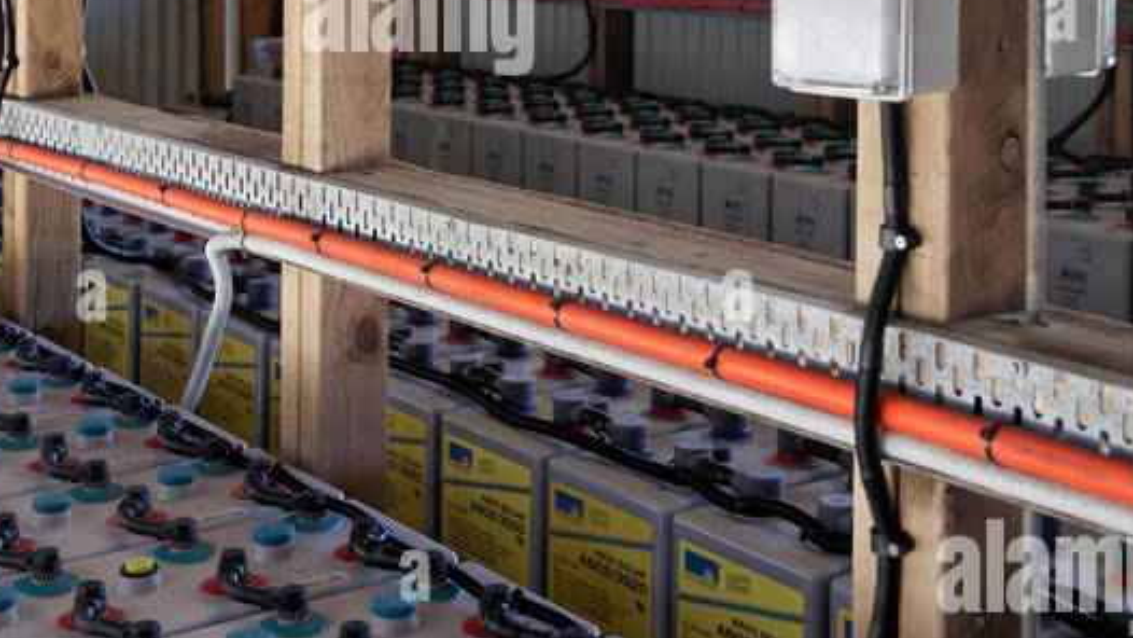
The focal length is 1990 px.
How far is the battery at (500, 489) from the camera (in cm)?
322.7
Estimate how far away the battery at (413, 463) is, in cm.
352.5
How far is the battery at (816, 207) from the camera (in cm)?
579.7
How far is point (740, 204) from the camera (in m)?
6.21
